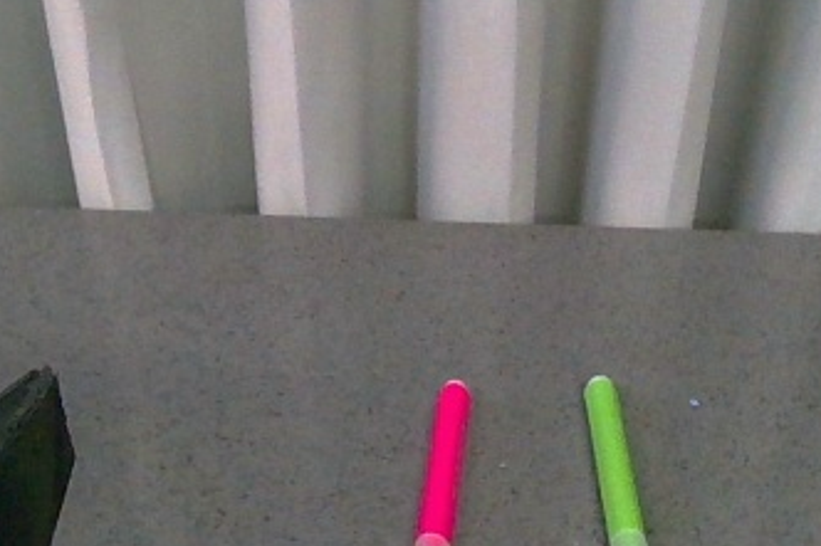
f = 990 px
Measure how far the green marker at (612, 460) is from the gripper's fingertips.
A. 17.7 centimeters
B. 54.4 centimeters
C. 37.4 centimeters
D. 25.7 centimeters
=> C
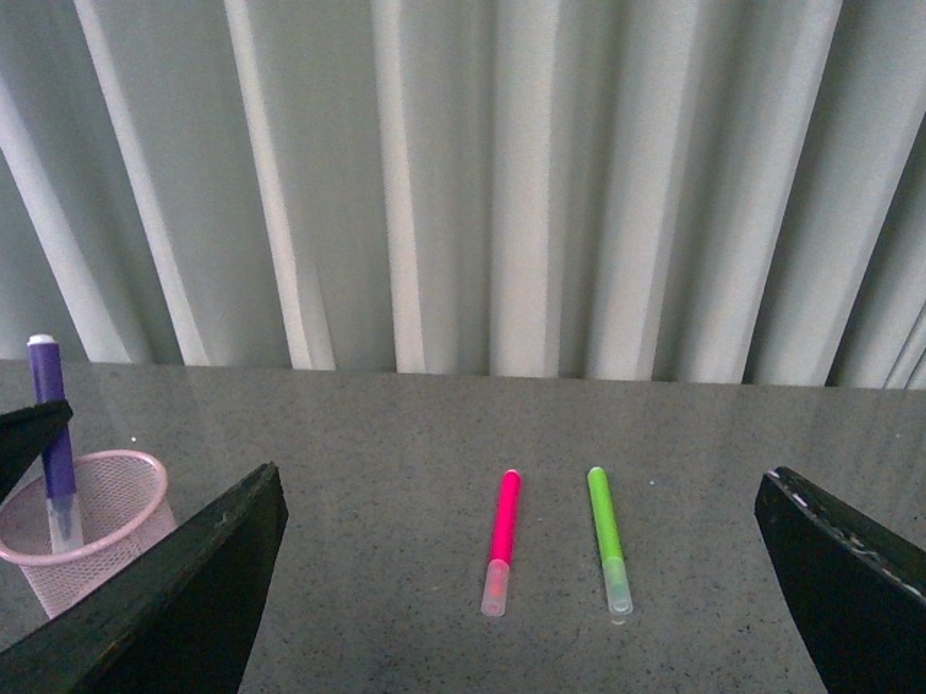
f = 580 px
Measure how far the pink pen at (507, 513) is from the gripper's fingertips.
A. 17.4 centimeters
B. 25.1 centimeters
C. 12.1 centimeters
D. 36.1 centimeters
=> D
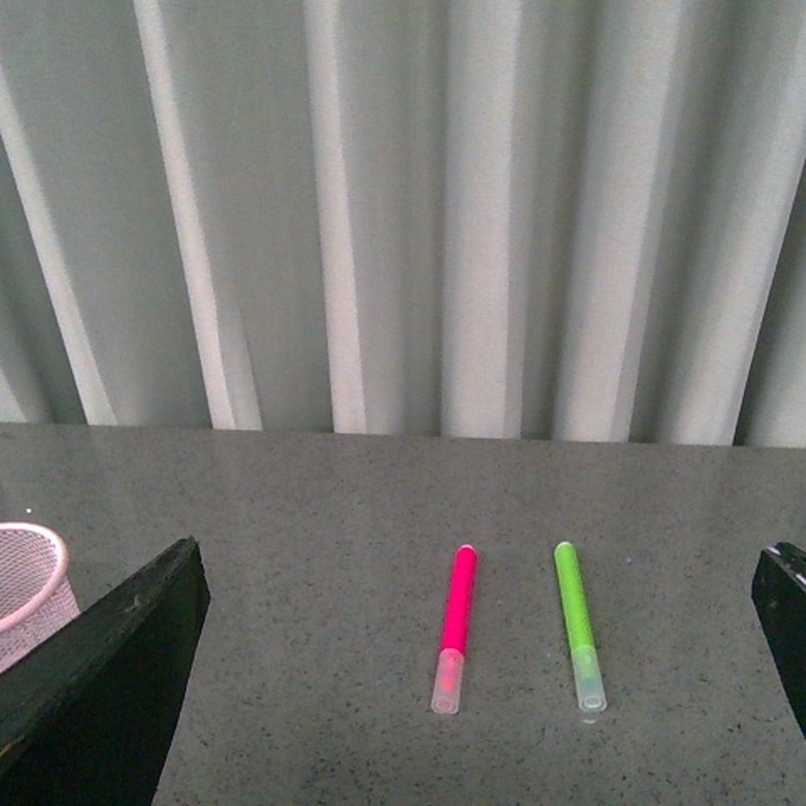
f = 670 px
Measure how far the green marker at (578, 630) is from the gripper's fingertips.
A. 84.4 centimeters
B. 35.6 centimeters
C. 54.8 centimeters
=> B
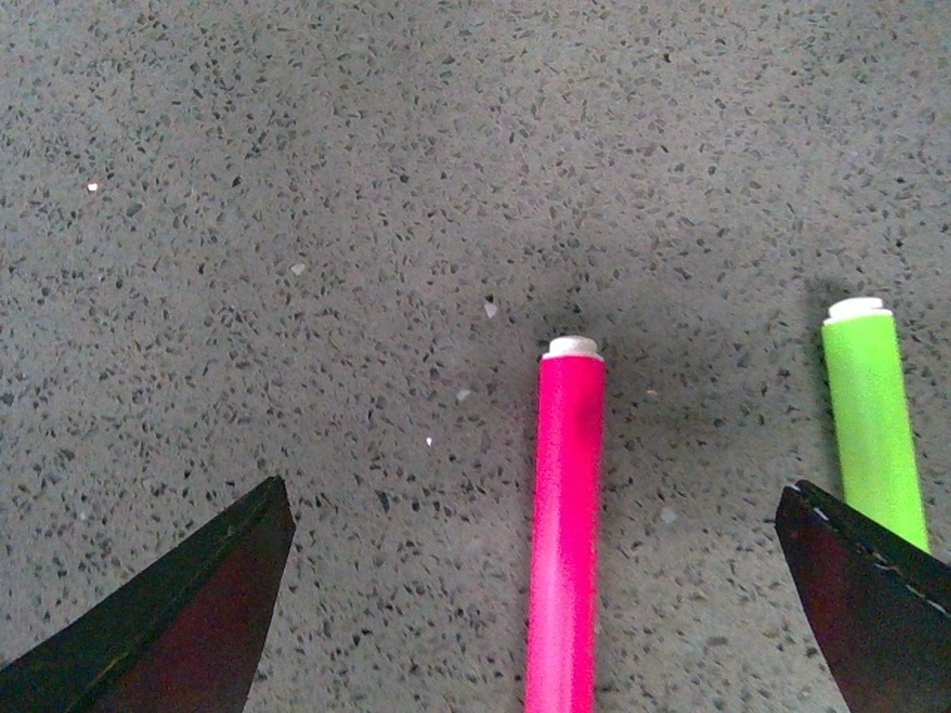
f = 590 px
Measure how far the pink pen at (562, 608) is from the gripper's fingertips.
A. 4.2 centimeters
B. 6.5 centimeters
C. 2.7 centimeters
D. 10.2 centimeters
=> A
